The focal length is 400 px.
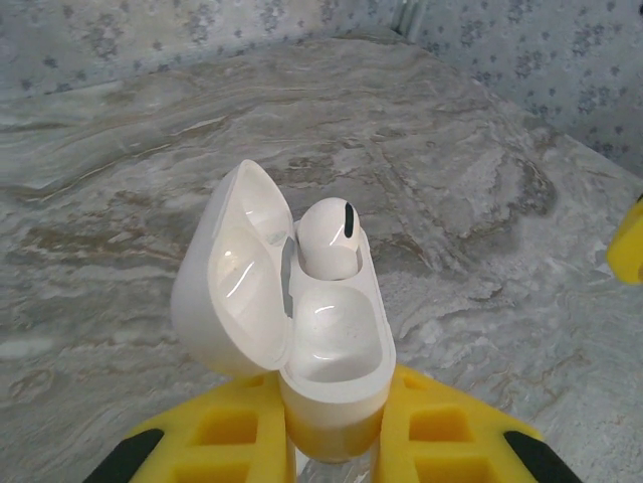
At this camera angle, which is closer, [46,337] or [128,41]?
[46,337]

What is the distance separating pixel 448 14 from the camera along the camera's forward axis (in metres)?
0.706

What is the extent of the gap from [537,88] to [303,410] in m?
0.745

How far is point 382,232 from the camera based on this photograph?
0.363 m

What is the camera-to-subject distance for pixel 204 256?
0.064 m

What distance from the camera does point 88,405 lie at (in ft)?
0.734

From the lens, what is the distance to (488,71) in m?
0.699

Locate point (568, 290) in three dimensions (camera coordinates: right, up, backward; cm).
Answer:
(22.6, -4.5, -36.6)

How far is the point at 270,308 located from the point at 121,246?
0.878 feet

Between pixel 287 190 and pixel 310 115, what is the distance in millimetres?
138

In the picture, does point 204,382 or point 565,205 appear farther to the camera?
point 565,205

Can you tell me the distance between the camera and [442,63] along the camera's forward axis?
0.649m

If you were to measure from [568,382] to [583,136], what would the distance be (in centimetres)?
49.5

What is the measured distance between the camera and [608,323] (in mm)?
350

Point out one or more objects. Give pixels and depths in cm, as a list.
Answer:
- charging case (337, 347): 7.5 cm

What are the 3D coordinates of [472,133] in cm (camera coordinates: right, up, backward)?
(19.3, 14.4, -51.9)

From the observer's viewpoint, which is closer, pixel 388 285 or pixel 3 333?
pixel 3 333

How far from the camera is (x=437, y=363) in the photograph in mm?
288
